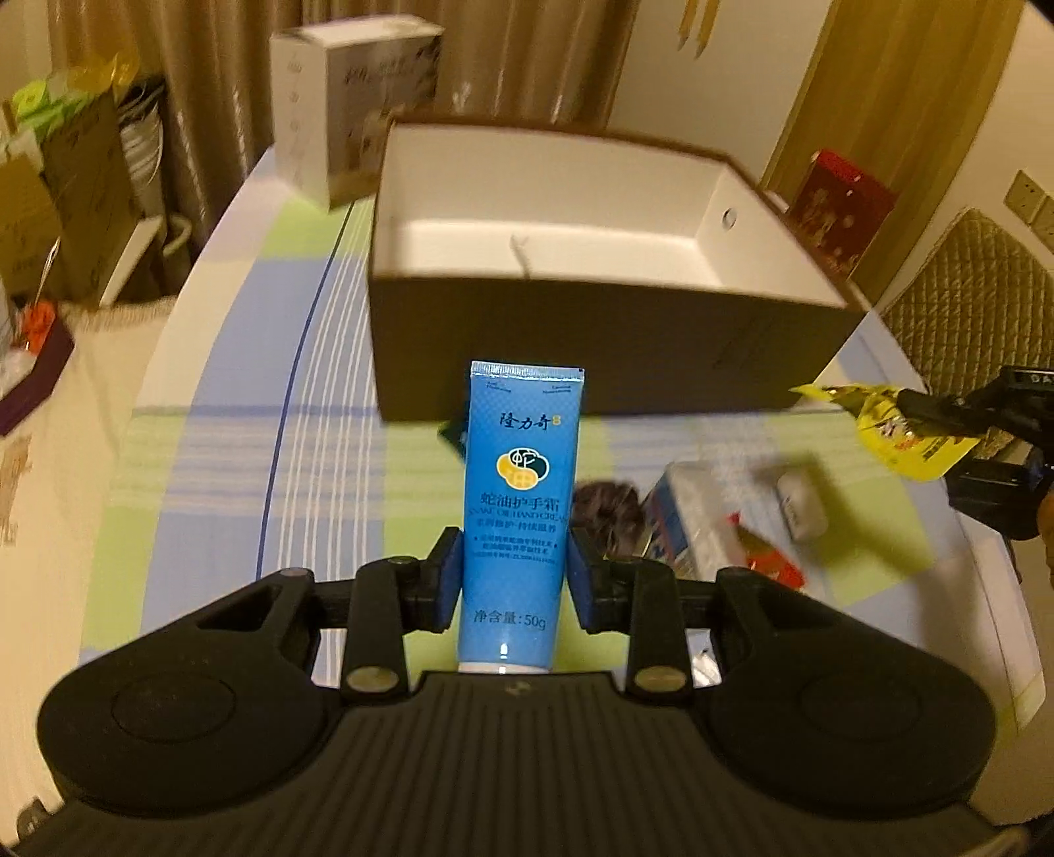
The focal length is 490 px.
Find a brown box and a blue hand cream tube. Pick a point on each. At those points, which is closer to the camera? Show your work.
Brown box: pixel (638, 263), depth ≈ 46.8 cm
Blue hand cream tube: pixel (521, 453), depth ≈ 13.1 cm
Comparison: 13.1 < 46.8
Closer to the camera: blue hand cream tube
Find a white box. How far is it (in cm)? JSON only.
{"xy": [342, 78], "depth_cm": 34.1}
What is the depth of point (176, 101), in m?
0.952
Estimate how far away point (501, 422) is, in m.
0.131
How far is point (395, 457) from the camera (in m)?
0.299
